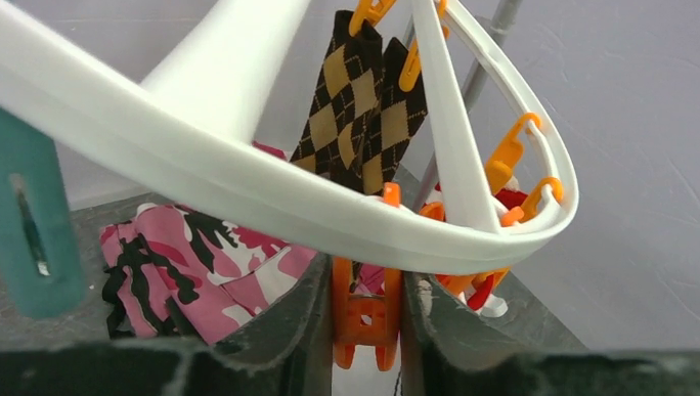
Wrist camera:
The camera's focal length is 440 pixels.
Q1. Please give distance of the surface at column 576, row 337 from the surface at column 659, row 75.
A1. 38.8 centimetres.

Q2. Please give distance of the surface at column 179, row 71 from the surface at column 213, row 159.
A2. 3.8 centimetres.

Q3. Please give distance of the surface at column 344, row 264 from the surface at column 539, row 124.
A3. 18.7 centimetres.

